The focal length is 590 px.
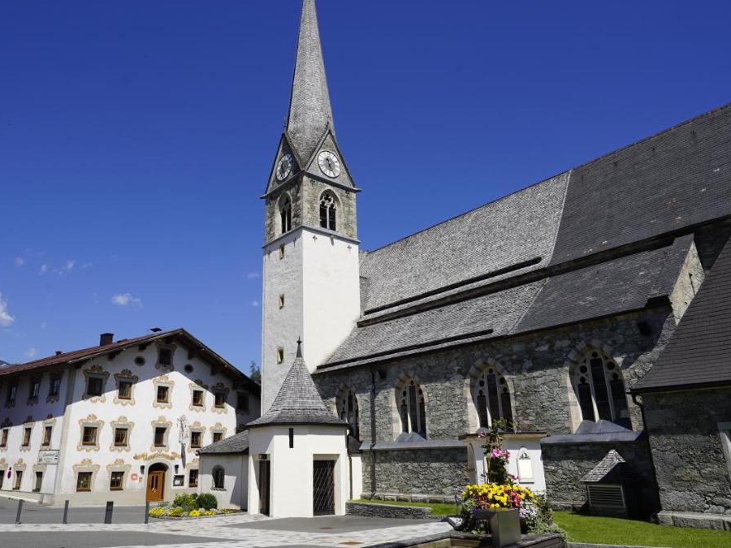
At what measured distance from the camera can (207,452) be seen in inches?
1094

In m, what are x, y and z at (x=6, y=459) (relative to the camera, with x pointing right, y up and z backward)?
(-20.65, -10.65, -32.23)

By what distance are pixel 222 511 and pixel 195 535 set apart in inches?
319

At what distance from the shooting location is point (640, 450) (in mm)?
18236

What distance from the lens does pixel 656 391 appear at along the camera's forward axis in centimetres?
1695

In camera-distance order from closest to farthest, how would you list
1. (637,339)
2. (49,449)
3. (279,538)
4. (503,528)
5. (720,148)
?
1. (503,528)
2. (279,538)
3. (637,339)
4. (720,148)
5. (49,449)

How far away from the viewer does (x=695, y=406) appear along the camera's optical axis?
53.9 ft

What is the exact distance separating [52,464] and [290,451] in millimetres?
13222

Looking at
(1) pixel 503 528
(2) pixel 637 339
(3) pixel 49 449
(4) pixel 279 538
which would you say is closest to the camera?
(1) pixel 503 528

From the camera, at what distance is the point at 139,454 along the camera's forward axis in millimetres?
31428

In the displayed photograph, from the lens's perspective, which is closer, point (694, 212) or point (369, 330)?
point (694, 212)

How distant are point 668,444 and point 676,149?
45.4 feet

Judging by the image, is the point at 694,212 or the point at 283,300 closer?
the point at 694,212

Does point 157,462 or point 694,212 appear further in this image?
point 157,462

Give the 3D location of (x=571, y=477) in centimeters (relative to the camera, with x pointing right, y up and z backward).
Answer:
(655, -654, -1961)

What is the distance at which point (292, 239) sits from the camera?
34407 mm

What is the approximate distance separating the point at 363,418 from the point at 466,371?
21.7ft

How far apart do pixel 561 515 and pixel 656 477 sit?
9.91 ft

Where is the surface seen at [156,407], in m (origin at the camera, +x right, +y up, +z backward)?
(-11.99, -7.68, -32.88)

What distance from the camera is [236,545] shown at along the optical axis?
13.9 meters

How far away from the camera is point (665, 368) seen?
56.6ft

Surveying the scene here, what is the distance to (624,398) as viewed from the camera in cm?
1966

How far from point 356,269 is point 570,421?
699 inches
